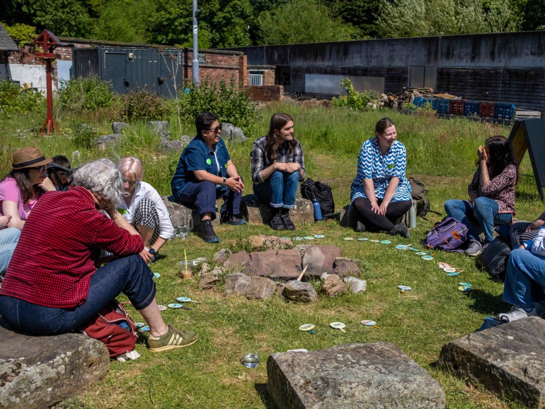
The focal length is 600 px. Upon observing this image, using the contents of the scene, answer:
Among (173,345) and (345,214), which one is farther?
(345,214)

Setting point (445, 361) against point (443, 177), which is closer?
point (445, 361)

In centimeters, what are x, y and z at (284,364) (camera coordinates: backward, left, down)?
(-325, -7, 87)

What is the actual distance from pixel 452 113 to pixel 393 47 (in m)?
6.64

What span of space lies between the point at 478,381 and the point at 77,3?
150 feet

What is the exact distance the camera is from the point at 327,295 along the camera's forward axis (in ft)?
16.7

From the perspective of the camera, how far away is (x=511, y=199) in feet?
21.2

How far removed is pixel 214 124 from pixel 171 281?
230 cm

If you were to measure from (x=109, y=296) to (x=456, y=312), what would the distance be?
9.06 ft

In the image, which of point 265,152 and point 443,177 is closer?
point 265,152

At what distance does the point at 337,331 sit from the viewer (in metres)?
4.44

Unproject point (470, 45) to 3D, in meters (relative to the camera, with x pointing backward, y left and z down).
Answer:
(-24.72, -8.30, -6.66)

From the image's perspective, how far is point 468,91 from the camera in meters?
25.3

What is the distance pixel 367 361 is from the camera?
3.30m

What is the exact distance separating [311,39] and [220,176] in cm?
4179

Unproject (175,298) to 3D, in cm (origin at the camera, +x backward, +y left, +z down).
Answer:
(-508, 81, 79)

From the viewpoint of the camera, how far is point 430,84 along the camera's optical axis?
89.2ft

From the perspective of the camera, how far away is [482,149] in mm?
6617

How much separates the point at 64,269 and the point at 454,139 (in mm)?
10580

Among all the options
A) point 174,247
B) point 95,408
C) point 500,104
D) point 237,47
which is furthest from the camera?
point 237,47

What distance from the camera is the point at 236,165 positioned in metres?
10.6

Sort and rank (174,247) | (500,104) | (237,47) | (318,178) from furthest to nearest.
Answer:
(237,47) → (500,104) → (318,178) → (174,247)

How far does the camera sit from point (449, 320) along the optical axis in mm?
4670
